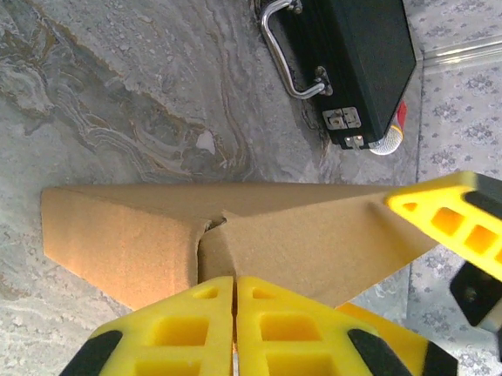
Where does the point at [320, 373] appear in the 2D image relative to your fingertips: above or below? Below.
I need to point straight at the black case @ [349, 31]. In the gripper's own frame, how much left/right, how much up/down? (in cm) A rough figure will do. Right 12 centimetres, up 5 centimetres.
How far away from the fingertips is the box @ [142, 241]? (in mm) About 45 millimetres.
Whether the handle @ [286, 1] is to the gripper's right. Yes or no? Yes.
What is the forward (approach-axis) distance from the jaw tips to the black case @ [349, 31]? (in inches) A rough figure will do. About 12 inches.
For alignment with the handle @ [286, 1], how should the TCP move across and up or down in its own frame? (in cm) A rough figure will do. Right 5 centimetres, up 8 centimetres.
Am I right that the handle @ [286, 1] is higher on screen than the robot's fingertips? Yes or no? Yes.
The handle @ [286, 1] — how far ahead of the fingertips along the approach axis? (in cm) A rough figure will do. About 29 centimetres.
